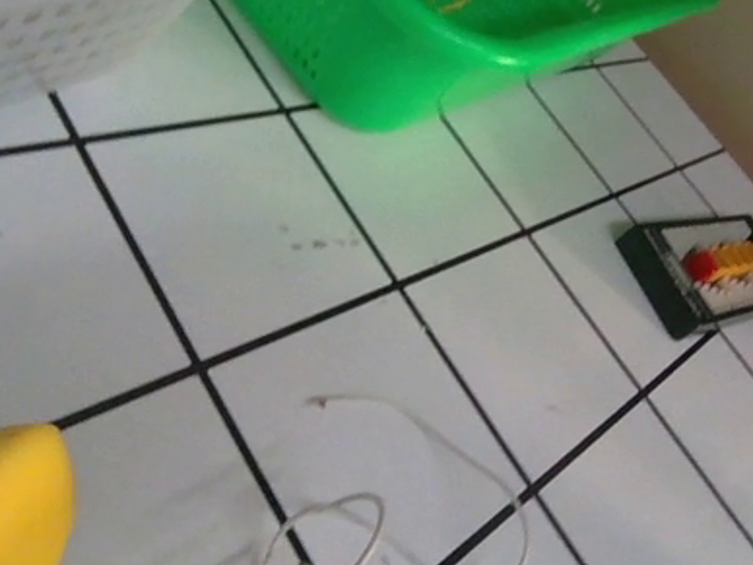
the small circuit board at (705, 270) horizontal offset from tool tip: Right: 152mm.
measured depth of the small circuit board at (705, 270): 443mm.
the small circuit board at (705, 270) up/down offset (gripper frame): Down: 168mm.
